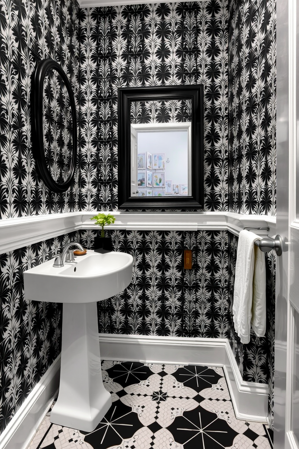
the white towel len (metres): 0.52
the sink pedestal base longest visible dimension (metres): 0.66
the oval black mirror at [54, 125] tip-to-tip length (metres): 0.78
